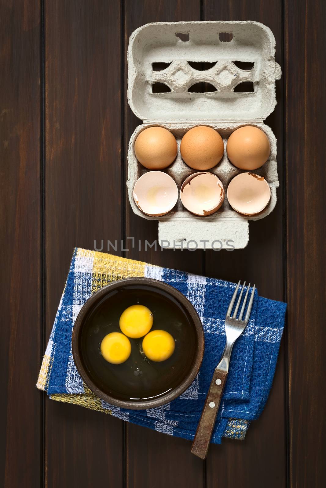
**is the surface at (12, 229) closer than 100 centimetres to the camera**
Yes

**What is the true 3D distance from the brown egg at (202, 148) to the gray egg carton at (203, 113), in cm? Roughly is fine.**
Around 6 centimetres

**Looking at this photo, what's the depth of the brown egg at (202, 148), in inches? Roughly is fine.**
Around 21 inches

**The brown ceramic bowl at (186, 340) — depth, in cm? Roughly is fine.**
Around 52 centimetres

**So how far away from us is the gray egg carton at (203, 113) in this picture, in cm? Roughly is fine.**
Around 57 centimetres

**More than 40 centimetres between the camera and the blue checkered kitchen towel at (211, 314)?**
Yes

